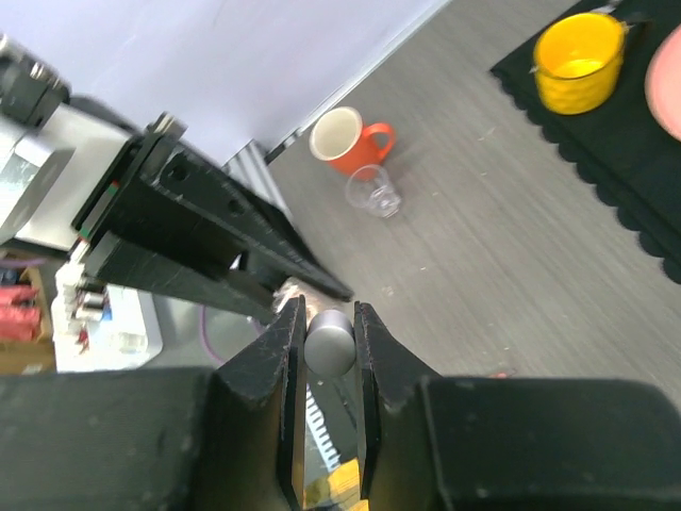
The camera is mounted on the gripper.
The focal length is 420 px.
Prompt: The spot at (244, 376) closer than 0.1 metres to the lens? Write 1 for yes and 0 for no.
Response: 1

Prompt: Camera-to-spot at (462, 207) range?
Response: 0.585 metres

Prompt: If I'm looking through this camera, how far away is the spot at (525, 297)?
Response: 0.517 metres

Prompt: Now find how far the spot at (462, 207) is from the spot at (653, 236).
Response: 0.223 metres

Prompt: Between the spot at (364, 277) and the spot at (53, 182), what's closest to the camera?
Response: the spot at (53, 182)

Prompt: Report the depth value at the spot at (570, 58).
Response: 0.530 metres

